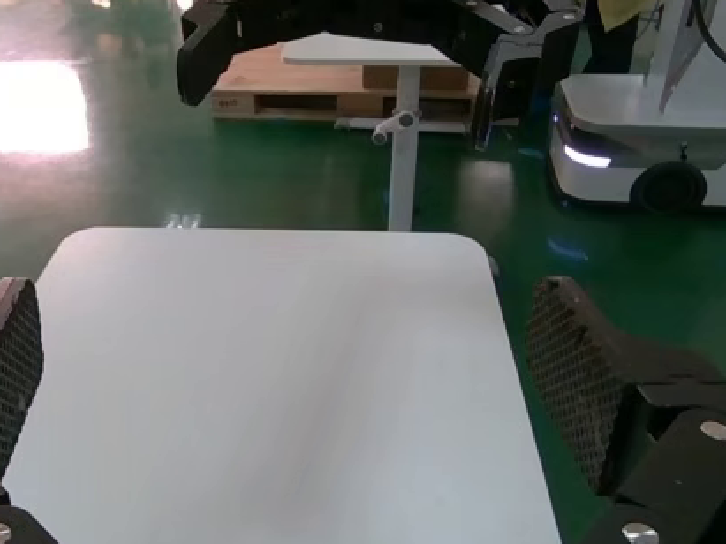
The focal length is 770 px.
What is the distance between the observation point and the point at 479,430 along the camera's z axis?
674 millimetres

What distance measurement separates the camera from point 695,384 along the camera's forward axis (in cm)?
12.9

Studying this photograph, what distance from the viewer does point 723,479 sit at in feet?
0.34

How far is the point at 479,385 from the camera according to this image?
0.72 meters

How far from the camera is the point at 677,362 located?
13.5cm

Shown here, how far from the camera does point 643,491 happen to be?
3.88 inches

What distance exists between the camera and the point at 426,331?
76.6 cm
